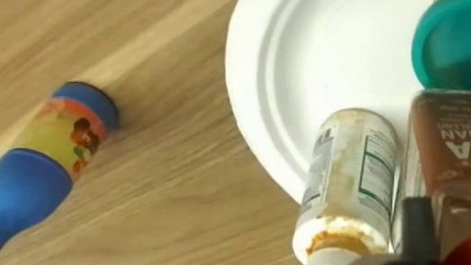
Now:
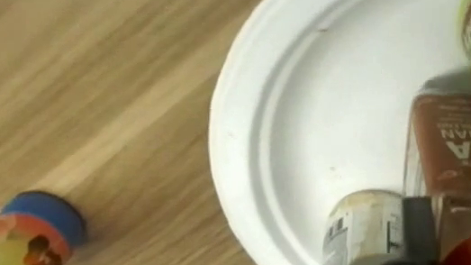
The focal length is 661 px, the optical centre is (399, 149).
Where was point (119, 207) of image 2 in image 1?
[147, 102]
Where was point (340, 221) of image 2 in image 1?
[329, 131]
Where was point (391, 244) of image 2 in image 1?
[366, 153]
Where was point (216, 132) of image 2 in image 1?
[231, 49]
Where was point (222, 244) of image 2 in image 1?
[231, 141]
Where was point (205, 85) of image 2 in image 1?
[227, 7]
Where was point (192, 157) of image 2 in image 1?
[211, 66]
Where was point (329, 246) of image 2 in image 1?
[317, 150]
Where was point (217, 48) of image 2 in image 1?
out of view
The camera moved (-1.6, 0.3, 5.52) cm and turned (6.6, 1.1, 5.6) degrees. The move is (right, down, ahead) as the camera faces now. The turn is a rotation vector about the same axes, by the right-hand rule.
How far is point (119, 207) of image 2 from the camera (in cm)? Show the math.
In image 1: (147, 102)
Lens distortion: small
With the camera's turn undone = (147, 102) rotated by (-6.6, -1.1, -5.6) degrees = (133, 204)
Disparity in x = 133 - 119 = 14 px
Pixels from centre = 133 - 399 = -266 px
Depth = (focal length * move right - pixels from centre * move ahead) / disparity = (661 * (-1.6) - (-266) * 5.52) / 14 = (-1057.6 - (-1468.32)) / 14 = 410.72 / 14 = 29.3 cm
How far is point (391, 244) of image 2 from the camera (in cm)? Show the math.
In image 1: (366, 153)
Lens distortion: small
With the camera's turn undone = (366, 153) rotated by (-6.6, -1.1, -5.6) degrees = (357, 233)
Disparity in x = 357 - 391 = -34 px
Pixels from centre = 357 - 399 = -42 px
Depth = (focal length * move right - pixels from centre * move ahead) / disparity = (661 * (-1.6) - (-42) * 5.52) / (-34) = (-1057.6 - (-231.84)) / (-34) = -825.76 / (-34) = 24.3 cm
